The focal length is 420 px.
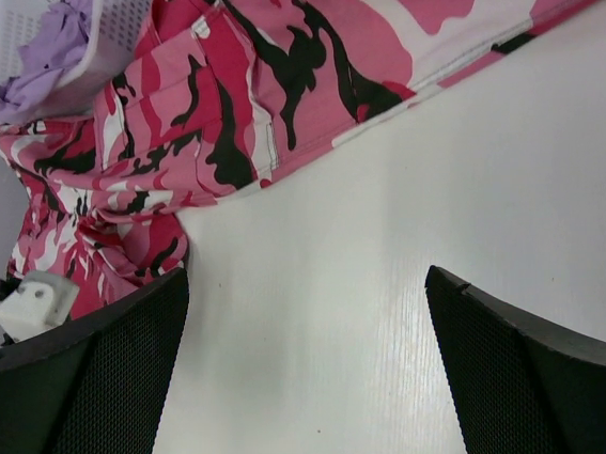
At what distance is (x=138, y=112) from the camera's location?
1.782ft

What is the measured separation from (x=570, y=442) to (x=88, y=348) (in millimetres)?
89

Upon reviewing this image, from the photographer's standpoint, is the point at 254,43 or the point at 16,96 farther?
the point at 16,96

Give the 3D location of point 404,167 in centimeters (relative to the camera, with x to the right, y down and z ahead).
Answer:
(8.2, -4.9, 33.6)

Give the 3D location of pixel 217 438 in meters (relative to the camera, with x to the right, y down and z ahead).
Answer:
(-0.088, 0.218, 0.433)

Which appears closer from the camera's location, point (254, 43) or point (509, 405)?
point (509, 405)

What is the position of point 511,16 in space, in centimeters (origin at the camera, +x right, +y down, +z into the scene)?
(14.7, -14.9, 28.6)

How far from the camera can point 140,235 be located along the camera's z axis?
54.1 cm

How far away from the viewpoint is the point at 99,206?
0.55 m

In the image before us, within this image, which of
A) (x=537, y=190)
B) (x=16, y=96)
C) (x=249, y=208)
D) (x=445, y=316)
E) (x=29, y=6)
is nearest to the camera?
(x=445, y=316)

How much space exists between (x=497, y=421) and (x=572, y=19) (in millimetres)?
291

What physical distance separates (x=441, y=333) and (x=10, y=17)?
878 mm

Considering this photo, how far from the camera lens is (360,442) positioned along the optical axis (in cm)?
33.6

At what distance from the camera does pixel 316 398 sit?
0.36 metres

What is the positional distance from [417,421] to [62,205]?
24.48 inches

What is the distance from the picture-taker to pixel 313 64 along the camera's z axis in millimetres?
400

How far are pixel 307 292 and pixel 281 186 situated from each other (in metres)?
0.11

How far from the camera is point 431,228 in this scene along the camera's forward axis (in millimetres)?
318

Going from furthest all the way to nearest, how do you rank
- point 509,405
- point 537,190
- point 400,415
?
point 400,415 → point 537,190 → point 509,405

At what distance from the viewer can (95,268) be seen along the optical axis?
571 mm

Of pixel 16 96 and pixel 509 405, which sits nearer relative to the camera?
pixel 509 405

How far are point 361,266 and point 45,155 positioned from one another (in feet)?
1.77

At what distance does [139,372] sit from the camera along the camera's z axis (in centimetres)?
10.8
